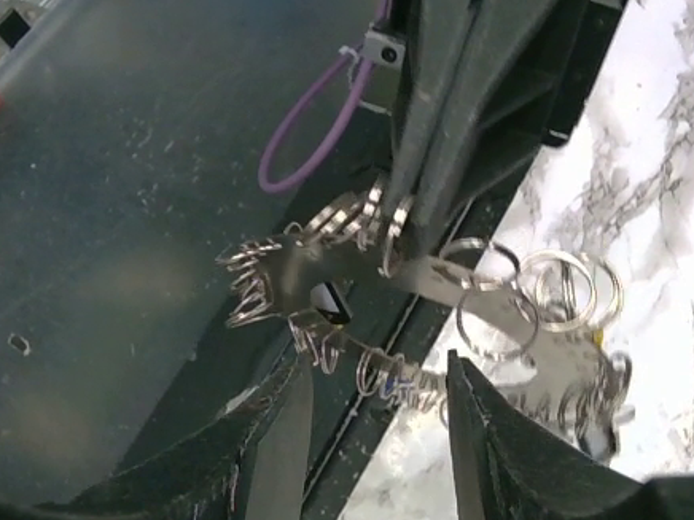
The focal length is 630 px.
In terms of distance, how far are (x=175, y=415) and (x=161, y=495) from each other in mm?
385

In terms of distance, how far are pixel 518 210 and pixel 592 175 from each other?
0.062 metres

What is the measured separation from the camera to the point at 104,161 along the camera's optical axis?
570 mm

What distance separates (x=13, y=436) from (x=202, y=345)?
15.0 cm

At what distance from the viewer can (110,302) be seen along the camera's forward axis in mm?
497

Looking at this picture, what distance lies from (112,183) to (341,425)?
0.982 feet

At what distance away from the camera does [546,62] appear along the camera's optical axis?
0.187 meters

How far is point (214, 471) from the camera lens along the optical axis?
0.275 feet

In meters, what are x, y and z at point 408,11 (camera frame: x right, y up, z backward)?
(0.021, 0.083, -0.212)

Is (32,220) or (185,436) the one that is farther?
(32,220)

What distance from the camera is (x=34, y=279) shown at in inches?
20.71

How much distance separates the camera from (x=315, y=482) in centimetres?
39.8

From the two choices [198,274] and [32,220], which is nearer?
[198,274]

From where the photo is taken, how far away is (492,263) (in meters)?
0.438

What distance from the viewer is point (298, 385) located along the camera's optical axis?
0.426ft

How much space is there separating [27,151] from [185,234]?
20.1cm

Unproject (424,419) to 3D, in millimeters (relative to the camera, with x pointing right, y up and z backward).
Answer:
(50, -103, -398)

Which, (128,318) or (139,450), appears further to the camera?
(128,318)

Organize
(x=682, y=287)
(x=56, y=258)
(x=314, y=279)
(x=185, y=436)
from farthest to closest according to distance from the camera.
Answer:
1. (x=56, y=258)
2. (x=185, y=436)
3. (x=682, y=287)
4. (x=314, y=279)

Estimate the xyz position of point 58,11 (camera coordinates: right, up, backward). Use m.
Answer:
(-0.301, 0.259, -0.691)

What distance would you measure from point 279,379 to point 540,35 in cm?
12.6

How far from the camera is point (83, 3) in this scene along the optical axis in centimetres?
68.7

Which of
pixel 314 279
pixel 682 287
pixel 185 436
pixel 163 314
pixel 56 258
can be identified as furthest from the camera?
pixel 56 258
